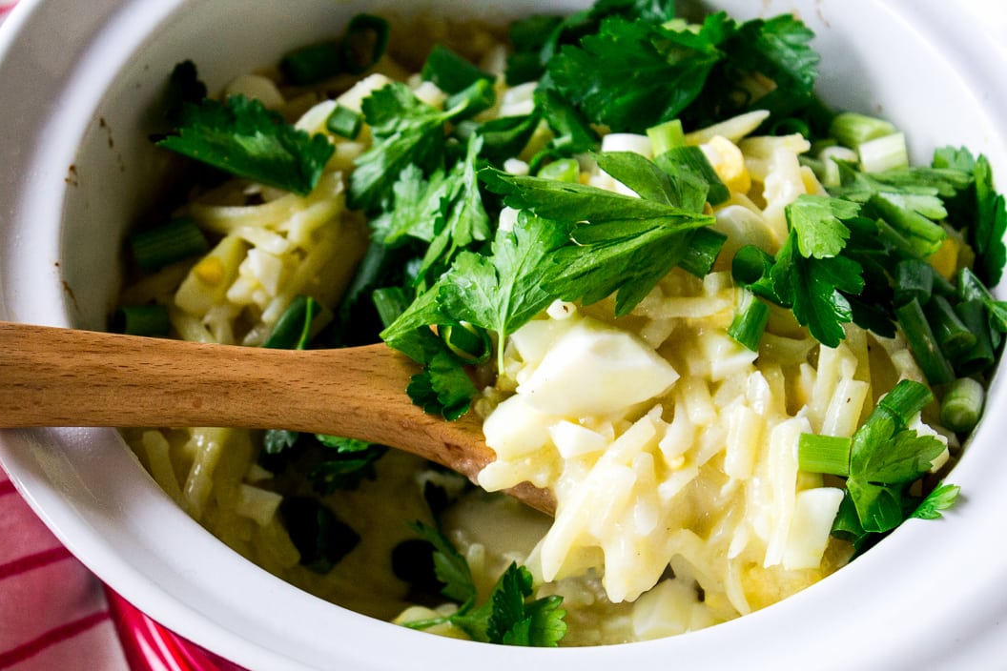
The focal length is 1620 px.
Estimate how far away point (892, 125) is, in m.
0.346
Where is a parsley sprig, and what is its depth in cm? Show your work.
Position in the image: (553, 261)
Edge pixels: (404, 353), (694, 173)
Size in pixels = √((694 − 404)² + (353 − 173)²) = 341 px
True size ≈ 6.0 cm
Depth = focal length × true size / size in pixels = 1620 × 6.0 / 341 = 28.5 cm
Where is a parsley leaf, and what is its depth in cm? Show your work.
Position in the image: (613, 227)
Edge pixels: (487, 188), (709, 224)
Size in pixels = √((709 − 487)² + (224 − 188)²) = 225 px
True size ≈ 4.0 cm
Depth = focal length × true size / size in pixels = 1620 × 4.0 / 225 = 28.8 cm
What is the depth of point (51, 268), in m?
0.298
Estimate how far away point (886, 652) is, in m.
0.257
